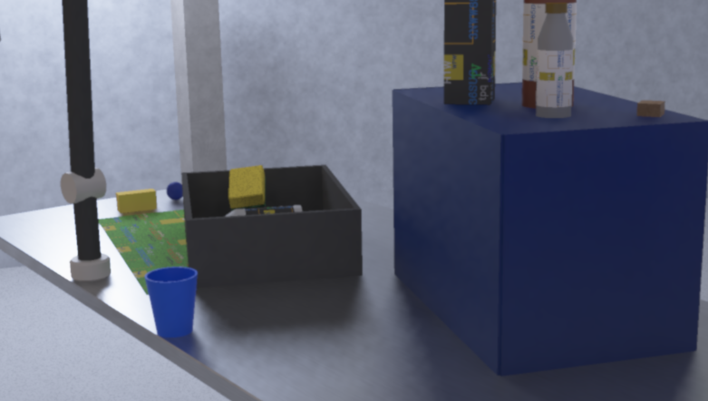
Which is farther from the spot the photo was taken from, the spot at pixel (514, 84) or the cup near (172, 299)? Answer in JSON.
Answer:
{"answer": "spot at pixel (514, 84)"}
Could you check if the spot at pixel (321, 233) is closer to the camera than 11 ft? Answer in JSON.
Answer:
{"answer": true}
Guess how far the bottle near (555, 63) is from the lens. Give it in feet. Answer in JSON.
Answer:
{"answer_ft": 4.6}
